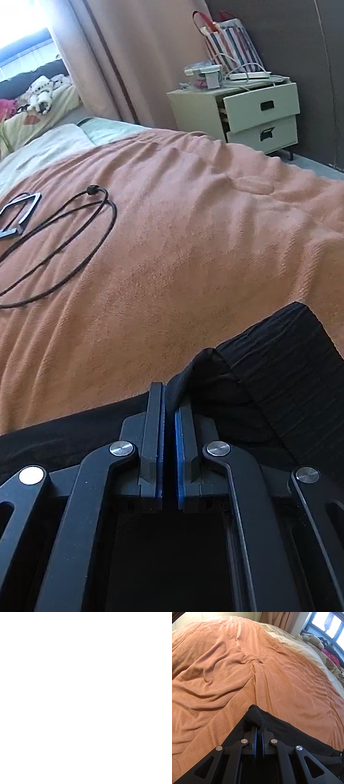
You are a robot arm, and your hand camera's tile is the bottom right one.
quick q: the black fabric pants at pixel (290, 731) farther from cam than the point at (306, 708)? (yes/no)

no

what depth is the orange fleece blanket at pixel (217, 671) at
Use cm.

20.2 centimetres

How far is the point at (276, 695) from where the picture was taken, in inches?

8.1 inches

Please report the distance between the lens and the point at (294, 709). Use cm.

19.9 centimetres

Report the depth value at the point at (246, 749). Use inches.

2.6 inches

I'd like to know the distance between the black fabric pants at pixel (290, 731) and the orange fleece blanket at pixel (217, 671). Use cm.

24.0 centimetres

